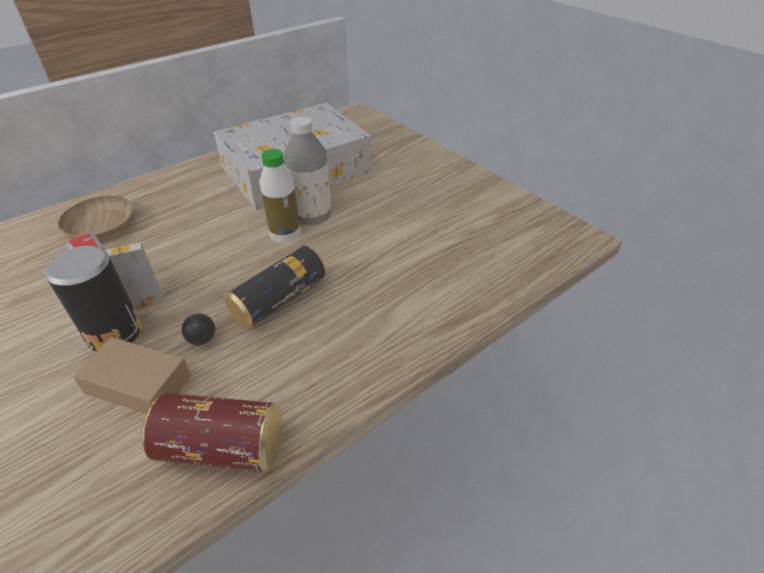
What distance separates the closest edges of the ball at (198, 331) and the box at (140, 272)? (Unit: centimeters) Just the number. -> 7.9
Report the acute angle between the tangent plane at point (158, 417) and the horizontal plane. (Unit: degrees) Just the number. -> 15
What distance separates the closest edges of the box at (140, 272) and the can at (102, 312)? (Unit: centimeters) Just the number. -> 0.7
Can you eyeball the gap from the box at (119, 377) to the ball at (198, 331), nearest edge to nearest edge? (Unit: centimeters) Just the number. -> 3.3
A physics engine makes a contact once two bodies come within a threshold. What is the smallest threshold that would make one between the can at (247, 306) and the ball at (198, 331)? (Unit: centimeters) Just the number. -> 2.6
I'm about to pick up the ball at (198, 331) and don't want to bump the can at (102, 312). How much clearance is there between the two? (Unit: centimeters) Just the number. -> 6.1
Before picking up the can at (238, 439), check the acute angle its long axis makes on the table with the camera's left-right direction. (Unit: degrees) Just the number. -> 6
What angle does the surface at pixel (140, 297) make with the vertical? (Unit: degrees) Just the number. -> 0
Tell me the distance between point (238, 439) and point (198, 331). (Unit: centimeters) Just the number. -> 18.3
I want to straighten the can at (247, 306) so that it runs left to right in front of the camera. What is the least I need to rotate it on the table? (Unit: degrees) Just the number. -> 48
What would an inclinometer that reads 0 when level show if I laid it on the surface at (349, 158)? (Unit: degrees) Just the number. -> 90
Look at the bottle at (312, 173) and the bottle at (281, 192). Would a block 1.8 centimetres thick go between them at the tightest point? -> no
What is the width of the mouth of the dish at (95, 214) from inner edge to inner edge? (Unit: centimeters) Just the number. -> 10.7
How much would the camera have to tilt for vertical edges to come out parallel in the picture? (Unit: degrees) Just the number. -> 43
